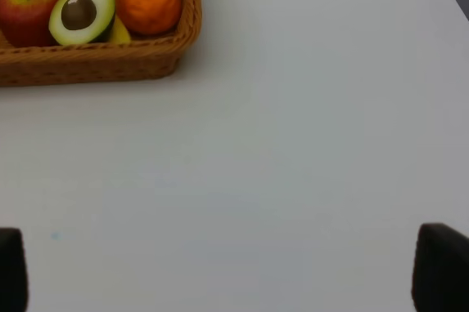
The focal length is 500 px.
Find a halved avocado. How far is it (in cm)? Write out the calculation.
Pixel: (82, 15)
Edge pixels: (52, 10), (114, 10)
Apparent size = 114 − 52 = 62 px
True size ≈ 6.6 cm
Depth = focal length × true size / apparent size = 500 × 6.6 / 62 = 53.2 cm
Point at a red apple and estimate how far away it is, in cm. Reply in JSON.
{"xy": [25, 3], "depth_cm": 53.0}
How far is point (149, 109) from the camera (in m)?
0.527
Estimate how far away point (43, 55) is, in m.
0.494
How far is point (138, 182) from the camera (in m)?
0.465
